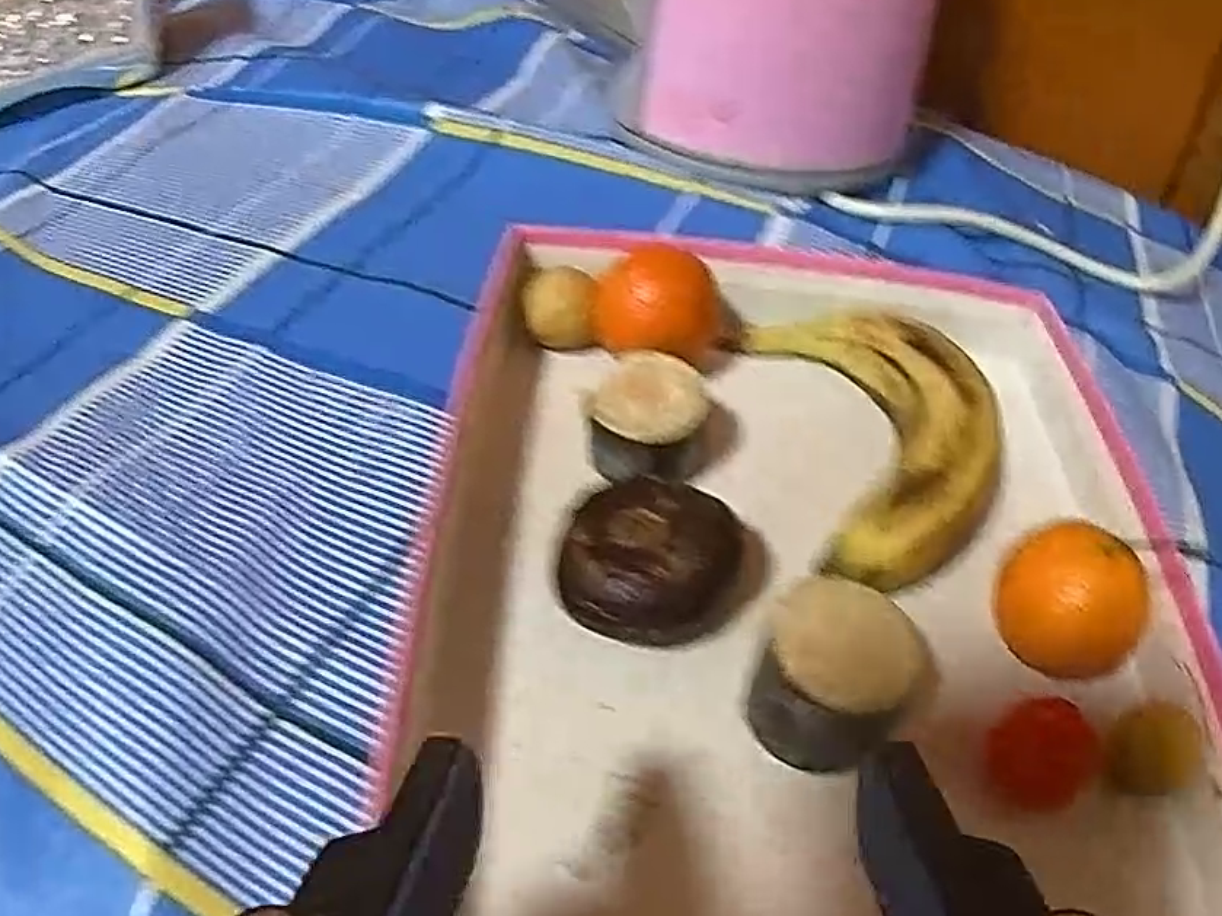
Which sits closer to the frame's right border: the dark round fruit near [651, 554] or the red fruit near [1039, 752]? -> the red fruit
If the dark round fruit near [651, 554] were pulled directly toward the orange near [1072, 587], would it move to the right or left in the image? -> right
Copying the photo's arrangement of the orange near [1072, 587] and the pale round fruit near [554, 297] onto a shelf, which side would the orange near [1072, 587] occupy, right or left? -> right
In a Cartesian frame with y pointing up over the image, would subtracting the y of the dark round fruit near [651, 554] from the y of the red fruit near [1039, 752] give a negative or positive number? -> negative
